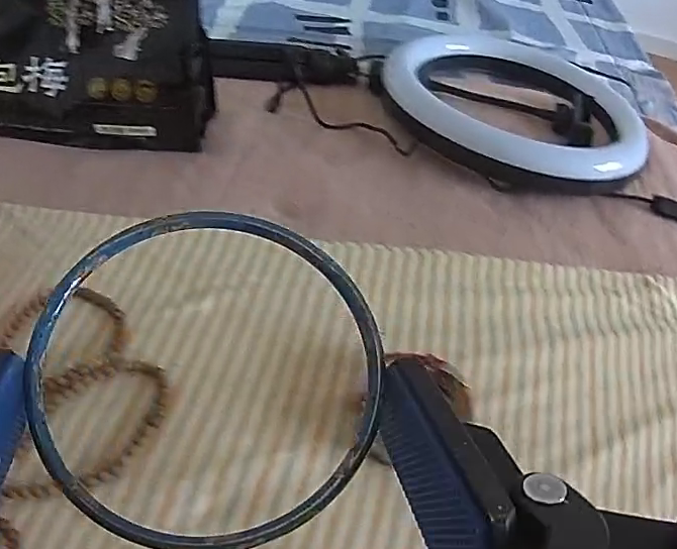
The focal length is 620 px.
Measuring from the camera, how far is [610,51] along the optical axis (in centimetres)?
73.5

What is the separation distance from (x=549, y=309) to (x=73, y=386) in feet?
0.93

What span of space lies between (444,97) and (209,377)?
0.35 meters

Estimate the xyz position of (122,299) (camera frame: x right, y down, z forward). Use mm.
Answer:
(-125, 16, 347)

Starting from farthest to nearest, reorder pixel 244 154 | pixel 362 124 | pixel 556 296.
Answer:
pixel 362 124, pixel 244 154, pixel 556 296

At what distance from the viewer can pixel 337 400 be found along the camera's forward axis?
319 millimetres

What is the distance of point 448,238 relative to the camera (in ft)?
1.38

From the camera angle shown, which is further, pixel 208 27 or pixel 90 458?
pixel 208 27

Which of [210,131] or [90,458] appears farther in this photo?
[210,131]

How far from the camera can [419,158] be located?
0.48 meters

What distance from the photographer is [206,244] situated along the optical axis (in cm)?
38.6

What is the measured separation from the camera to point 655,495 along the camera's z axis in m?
0.29

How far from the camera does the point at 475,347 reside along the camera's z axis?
1.148 ft

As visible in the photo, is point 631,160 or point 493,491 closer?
point 493,491

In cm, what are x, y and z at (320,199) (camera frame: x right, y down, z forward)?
(-1.2, -5.3, 43.6)

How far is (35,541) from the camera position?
0.790ft

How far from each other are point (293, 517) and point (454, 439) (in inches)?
1.39

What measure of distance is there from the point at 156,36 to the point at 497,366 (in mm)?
318

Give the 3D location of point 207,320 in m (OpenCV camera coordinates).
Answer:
(-0.073, 0.026, 0.345)

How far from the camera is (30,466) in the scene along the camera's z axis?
265 mm

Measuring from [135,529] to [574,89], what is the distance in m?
0.59

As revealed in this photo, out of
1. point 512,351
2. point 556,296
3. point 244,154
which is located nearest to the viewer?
point 512,351

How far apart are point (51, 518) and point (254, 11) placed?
24.25 inches
